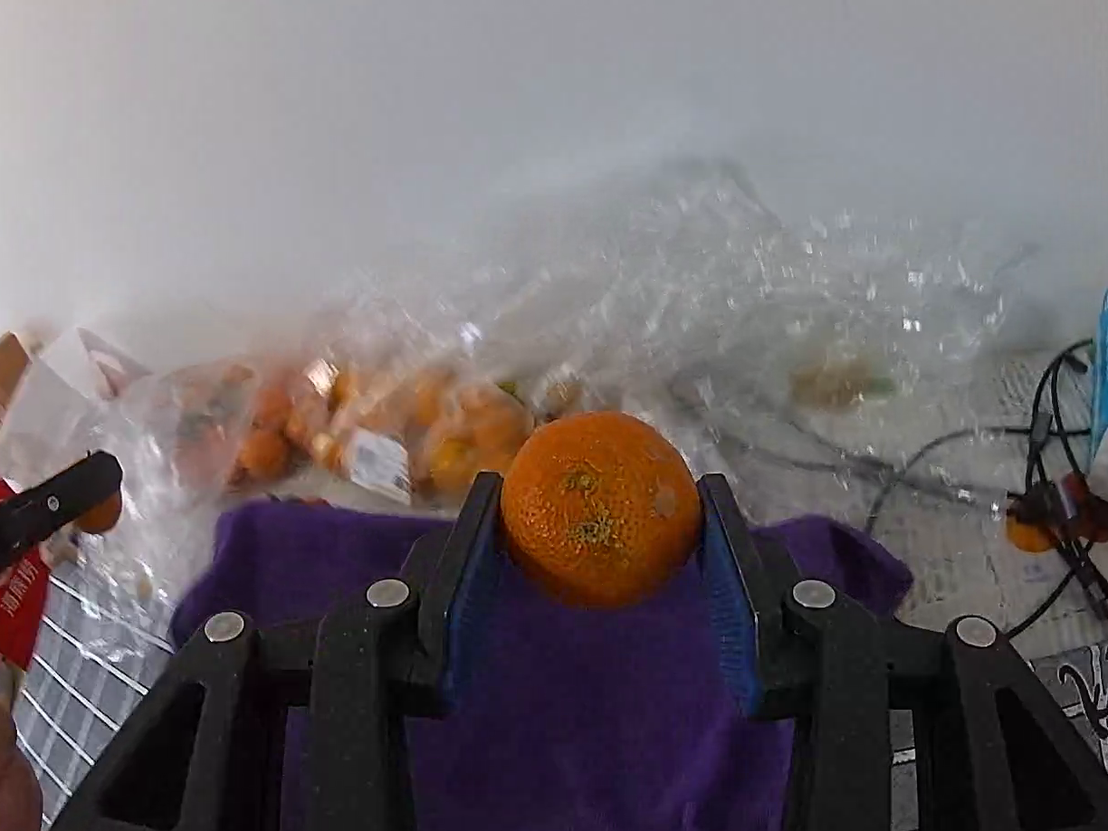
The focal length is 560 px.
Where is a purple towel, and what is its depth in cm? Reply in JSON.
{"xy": [596, 769], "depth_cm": 18.0}
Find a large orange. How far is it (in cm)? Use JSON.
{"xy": [601, 504], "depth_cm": 9.6}
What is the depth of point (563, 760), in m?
0.18
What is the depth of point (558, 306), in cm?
31.9
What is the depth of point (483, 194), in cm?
32.8
